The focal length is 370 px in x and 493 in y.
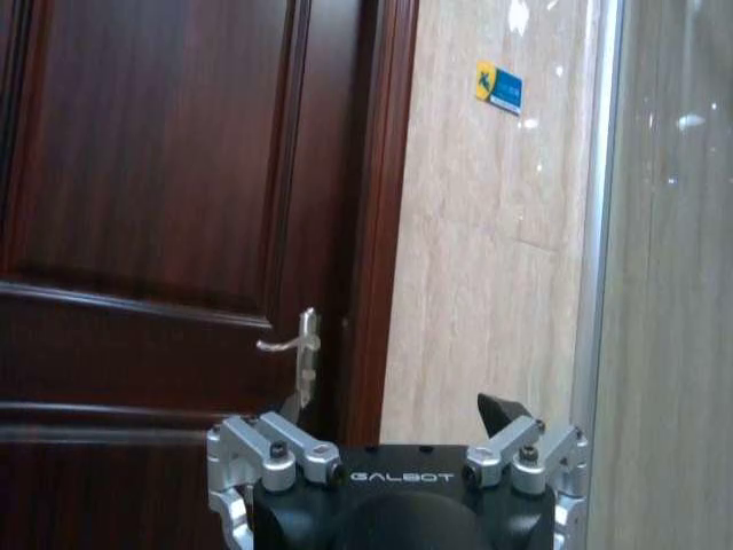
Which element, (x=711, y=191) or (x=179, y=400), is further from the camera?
(x=711, y=191)

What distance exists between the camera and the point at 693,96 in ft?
3.246

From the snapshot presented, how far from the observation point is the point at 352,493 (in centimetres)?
12.3

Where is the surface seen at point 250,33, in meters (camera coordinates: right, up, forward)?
(-0.223, 0.345, 0.692)

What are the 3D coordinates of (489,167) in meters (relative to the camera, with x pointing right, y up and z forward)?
(0.245, 0.175, 0.768)

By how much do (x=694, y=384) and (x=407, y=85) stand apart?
1024 millimetres

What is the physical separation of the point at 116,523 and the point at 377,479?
679mm

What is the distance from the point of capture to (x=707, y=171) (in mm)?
1019

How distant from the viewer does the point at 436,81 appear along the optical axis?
72.6 cm

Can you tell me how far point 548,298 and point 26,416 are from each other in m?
0.953

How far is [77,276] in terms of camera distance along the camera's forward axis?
59.3 cm

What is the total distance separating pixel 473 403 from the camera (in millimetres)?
745

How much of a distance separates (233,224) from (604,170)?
81.4 cm

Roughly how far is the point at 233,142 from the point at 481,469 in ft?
2.191

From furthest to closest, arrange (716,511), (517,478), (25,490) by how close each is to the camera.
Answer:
1. (716,511)
2. (25,490)
3. (517,478)

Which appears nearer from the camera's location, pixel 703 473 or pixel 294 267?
pixel 294 267

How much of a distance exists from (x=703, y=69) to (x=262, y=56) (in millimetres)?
1154

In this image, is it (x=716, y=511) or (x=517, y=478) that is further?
(x=716, y=511)

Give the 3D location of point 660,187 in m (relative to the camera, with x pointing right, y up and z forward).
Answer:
(0.731, 0.178, 0.934)

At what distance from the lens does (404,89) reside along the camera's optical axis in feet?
2.227

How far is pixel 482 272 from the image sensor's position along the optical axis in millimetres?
758

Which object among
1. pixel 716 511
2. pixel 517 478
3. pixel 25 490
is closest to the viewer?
pixel 517 478

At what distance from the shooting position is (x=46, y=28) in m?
0.581
